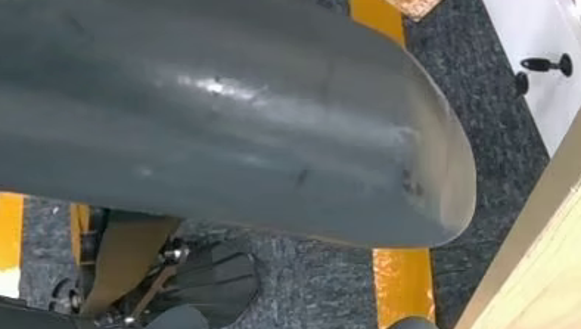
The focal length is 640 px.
nearer item, the spot at 549,264 vs the spot at 314,317	the spot at 549,264
the spot at 241,307 z-depth	25 in
relative depth the spot at 493,137 wrt the spot at 528,270	18 in
depth reading for the spot at 552,235	7 in
